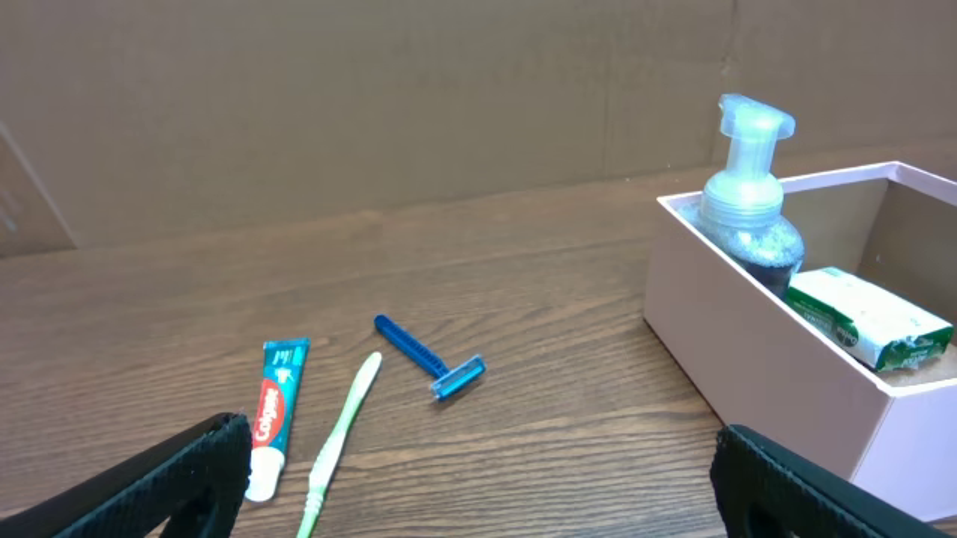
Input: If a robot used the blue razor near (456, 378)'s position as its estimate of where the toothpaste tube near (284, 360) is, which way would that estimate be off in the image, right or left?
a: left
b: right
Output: b
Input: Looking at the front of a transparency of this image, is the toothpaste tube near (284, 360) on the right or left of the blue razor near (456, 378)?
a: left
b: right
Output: a
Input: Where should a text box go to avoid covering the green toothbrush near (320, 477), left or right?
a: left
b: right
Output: b
